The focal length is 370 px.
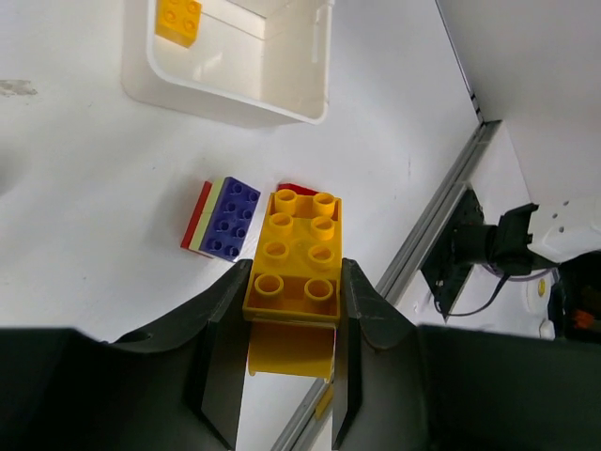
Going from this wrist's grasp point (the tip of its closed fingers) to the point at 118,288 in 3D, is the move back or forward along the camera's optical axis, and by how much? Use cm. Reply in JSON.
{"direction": "forward", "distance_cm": 13.8}

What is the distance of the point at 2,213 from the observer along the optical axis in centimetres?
24.1

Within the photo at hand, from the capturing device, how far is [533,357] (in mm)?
33

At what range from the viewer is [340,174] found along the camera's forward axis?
1.442ft

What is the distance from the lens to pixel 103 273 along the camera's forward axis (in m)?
0.281

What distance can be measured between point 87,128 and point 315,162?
0.225m

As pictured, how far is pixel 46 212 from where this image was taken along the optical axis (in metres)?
0.257

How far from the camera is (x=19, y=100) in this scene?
0.806 feet

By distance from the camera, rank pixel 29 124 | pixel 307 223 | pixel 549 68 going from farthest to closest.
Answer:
1. pixel 549 68
2. pixel 29 124
3. pixel 307 223

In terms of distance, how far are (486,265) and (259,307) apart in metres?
0.519

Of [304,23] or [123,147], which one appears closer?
[123,147]

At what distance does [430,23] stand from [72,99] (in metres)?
0.516

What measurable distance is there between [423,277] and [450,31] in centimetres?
40.7

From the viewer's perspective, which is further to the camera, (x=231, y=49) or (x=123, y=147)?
(x=231, y=49)

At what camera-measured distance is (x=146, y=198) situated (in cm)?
30.0

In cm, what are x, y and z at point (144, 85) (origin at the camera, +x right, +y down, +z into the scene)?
(-10.8, -9.9, 25.3)

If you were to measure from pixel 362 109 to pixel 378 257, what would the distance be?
19.2 centimetres

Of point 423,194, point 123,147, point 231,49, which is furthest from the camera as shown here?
point 423,194

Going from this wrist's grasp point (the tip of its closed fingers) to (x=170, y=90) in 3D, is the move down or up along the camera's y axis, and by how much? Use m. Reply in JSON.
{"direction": "up", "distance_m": 0.107}

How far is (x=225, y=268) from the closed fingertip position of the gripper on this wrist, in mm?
208

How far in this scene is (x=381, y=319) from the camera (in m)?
0.086

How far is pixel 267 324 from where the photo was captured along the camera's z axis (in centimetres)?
12.4

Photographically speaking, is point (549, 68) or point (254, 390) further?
point (549, 68)

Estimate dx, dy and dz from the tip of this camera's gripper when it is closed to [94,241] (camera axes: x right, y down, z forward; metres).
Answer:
(-0.149, -0.007, 0.127)

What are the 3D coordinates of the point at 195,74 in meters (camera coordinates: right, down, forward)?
(-0.092, -0.135, 0.322)

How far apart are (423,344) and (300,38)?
1.105ft

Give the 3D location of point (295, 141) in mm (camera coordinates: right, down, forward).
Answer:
(-6, -94, 396)
